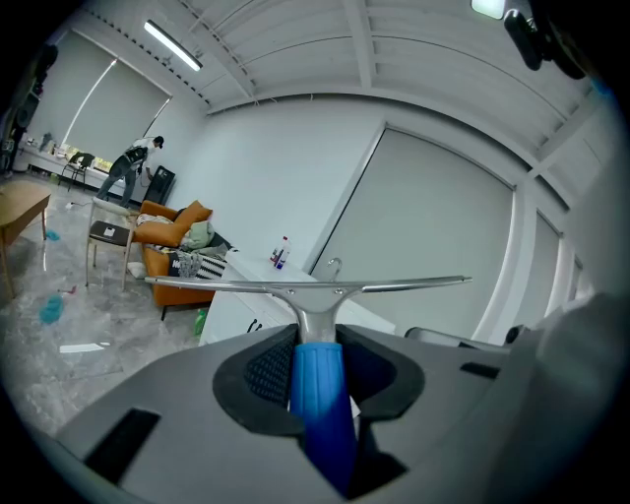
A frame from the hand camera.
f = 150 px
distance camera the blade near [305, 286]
4.8 inches.

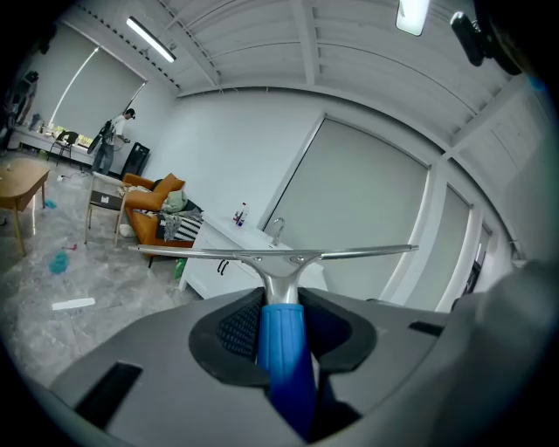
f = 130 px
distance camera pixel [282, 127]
57.1 inches.

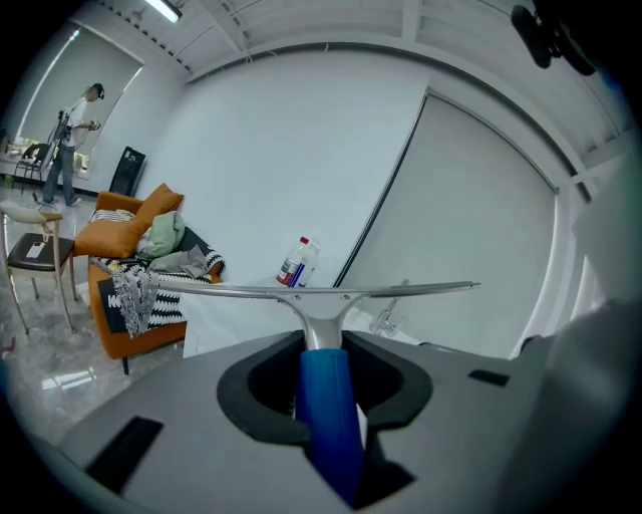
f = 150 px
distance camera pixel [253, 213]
32.1 inches.

